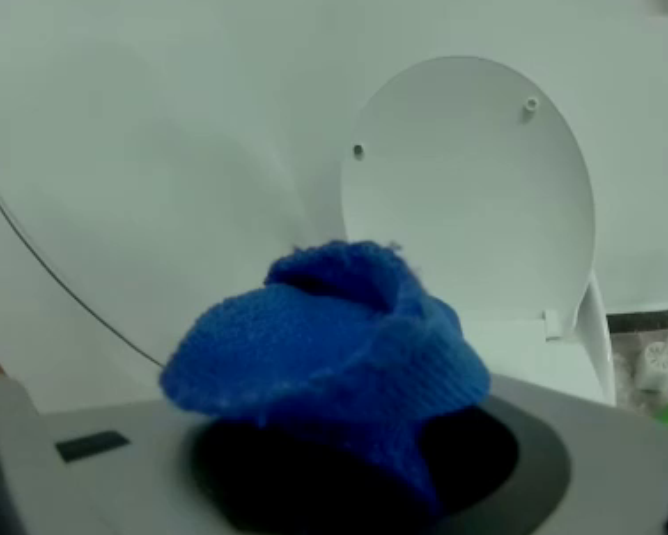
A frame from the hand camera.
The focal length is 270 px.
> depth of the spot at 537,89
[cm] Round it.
Around 20cm.
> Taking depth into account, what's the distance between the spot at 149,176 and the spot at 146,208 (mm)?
Around 72mm.
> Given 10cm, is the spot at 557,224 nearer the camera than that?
No.
